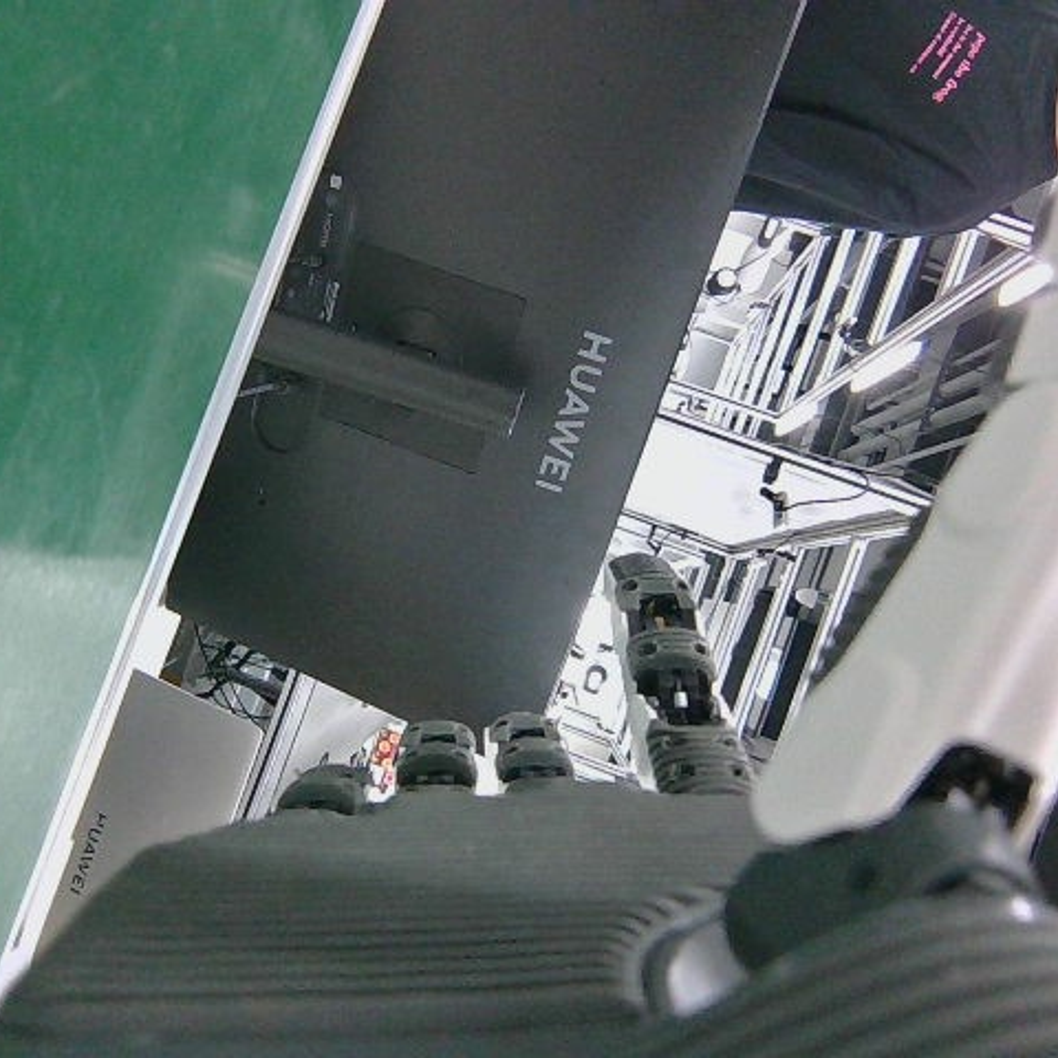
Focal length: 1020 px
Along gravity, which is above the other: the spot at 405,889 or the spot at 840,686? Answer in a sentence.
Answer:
It's the spot at 840,686.
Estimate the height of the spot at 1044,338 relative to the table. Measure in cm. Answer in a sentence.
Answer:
It's 12.5 centimeters up.
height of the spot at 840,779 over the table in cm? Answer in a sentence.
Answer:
It's 12.1 centimeters up.
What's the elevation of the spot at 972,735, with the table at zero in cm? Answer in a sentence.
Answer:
Its height is 12.7 centimeters.
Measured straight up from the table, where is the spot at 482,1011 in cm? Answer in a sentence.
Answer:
It's 10.3 centimeters up.
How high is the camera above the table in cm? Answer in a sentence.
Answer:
It's 9.5 centimeters up.
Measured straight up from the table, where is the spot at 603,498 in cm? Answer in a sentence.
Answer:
Its height is 13.1 centimeters.
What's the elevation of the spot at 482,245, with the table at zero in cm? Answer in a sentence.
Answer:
It's 0.0 centimeters up.
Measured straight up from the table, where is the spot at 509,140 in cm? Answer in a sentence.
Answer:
Its height is 0.0 centimeters.
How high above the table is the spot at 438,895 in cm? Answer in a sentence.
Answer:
It's 9.8 centimeters up.
